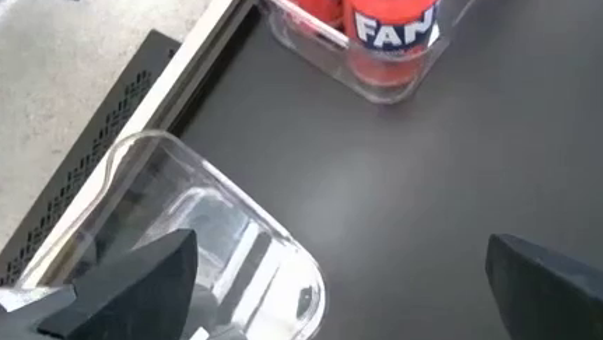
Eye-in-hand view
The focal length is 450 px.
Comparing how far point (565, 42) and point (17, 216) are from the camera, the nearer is point (565, 42).
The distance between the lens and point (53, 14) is 1.45 meters.
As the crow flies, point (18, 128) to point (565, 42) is 1.48 meters.
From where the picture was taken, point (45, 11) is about 1.46 meters away.
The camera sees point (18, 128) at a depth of 1.38 meters.
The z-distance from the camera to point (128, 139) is 0.37 meters.
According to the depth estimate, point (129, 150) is 0.38 meters from the camera.
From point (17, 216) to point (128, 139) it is 1.17 meters.
